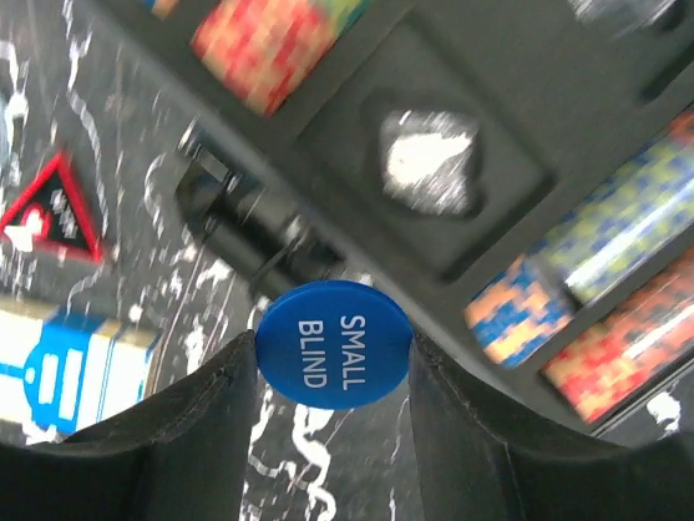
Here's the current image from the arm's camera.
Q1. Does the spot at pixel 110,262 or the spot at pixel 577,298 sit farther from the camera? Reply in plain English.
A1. The spot at pixel 110,262, it's more distant.

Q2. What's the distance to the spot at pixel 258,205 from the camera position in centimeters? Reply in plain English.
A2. The depth is 24.7 centimeters.

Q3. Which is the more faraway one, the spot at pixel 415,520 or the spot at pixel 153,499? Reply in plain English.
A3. The farther one is the spot at pixel 415,520.

